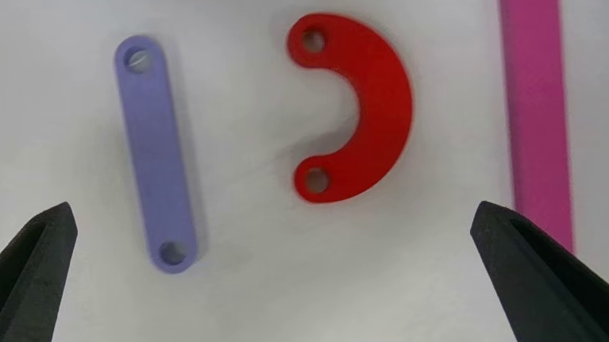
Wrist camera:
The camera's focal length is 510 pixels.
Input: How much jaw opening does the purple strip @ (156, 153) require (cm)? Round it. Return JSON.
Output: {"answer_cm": 2}
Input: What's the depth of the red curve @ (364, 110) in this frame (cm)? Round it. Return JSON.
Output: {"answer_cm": 19}
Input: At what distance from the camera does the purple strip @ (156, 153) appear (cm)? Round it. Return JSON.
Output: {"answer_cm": 19}
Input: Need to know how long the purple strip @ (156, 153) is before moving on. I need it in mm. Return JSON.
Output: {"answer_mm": 89}
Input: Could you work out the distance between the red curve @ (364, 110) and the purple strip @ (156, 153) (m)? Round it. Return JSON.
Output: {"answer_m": 0.08}
